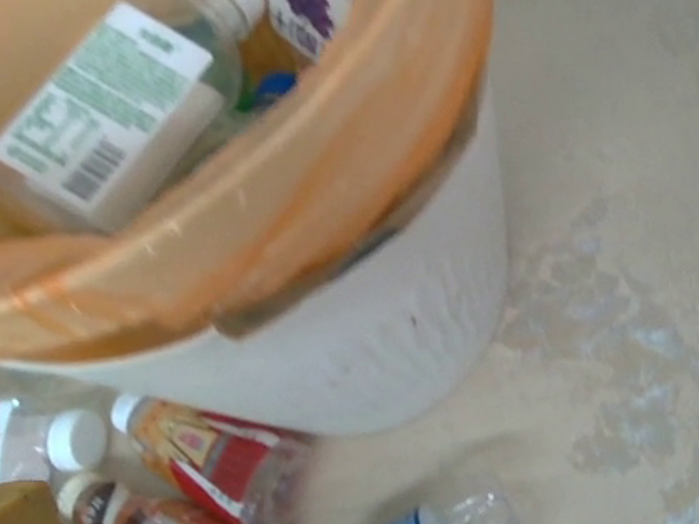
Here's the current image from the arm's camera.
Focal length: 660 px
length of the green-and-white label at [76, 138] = 9.3 centimetres
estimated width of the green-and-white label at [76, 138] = 5.1 centimetres
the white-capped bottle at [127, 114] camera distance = 28.9 centimetres
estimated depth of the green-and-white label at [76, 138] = 28.2 centimetres
